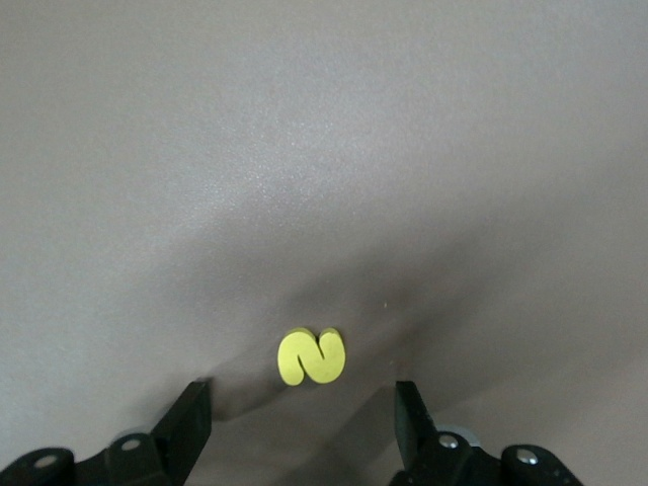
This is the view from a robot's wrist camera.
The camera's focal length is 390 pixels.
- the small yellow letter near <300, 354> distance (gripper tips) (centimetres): 2.7
